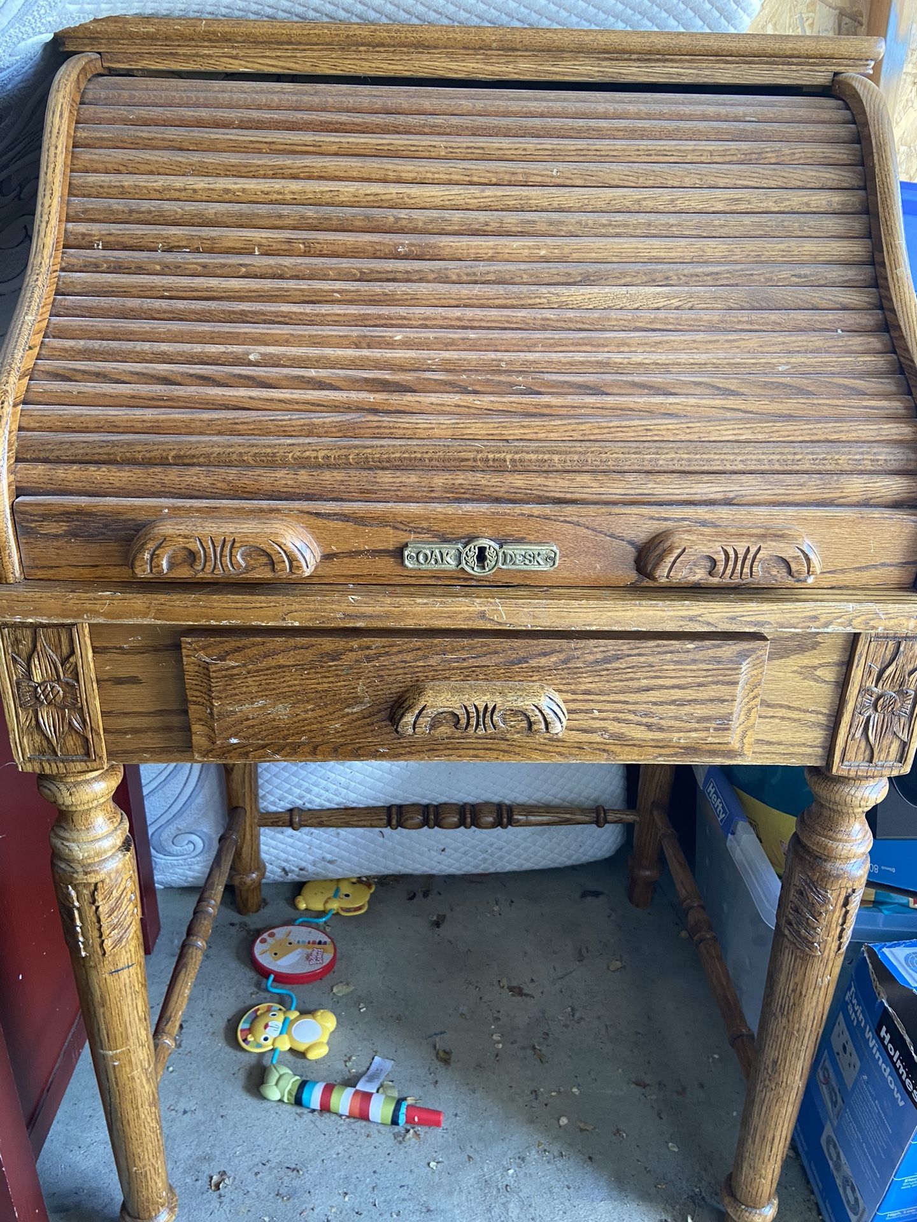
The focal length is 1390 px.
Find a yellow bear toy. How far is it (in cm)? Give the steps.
Pixel: (286, 1030)
Edge pixels: (239, 1028), (330, 1033)
Size in the image = sqrt((330 - 239)**2 + (1033 - 1028)**2) = 91 px
Actual size ~ 10.6 cm
Distance from the camera = focal length * actual size / size in the image = 1390 * 10.6 / 91 = 161.9 cm
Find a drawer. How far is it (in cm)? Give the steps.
Pixel: (474, 695)
Edge pixels: (191, 695), (758, 695)
Size in the image = 758 - 191 = 567 px
Actual size ~ 46.7 cm
Distance from the camera = focal length * actual size / size in the image = 1390 * 46.7 / 567 = 114.5 cm
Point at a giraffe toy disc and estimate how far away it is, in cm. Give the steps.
Pixel: (293, 953)
Edge pixels: (252, 952), (336, 956)
Size in the image = sqrt((336 - 252)**2 + (956 - 952)**2) = 84 px
Actual size ~ 10.4 cm
Distance from the camera = focal length * actual size / size in the image = 1390 * 10.4 / 84 = 172.1 cm
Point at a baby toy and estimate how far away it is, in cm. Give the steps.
Pixel: (345, 1100)
Edge pixels: (263, 1082), (442, 1122)
Size in the image = sqrt((442 - 263)**2 + (1122 - 1082)**2) = 183 px
Actual size ~ 19.9 cm
Distance from the camera = focal length * actual size / size in the image = 1390 * 19.9 / 183 = 151.2 cm
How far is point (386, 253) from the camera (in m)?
1.179
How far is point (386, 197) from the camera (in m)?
1.196
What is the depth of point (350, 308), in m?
1.159
